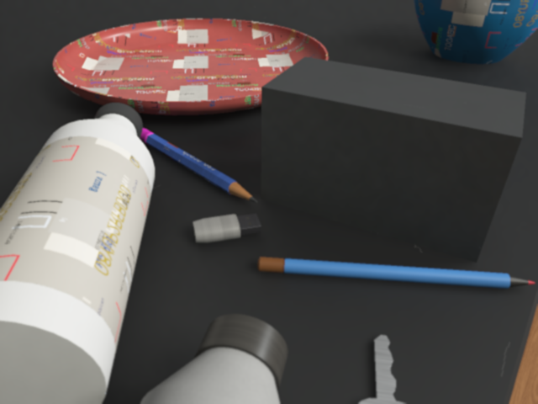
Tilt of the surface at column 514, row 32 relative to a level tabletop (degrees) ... 66
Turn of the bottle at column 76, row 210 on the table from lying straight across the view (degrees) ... 85
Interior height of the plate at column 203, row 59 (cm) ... 1.9
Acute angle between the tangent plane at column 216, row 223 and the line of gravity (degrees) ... 88
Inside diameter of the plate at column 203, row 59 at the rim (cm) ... 25.4
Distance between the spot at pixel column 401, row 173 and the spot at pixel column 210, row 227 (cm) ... 10.2
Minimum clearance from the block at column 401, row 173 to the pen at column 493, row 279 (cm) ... 1.3
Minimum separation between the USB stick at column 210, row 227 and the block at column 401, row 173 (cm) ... 2.3
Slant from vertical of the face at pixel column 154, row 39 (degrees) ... 66
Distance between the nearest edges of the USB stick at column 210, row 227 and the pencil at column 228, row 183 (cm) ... 1.4
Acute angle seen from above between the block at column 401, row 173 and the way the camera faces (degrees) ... 64
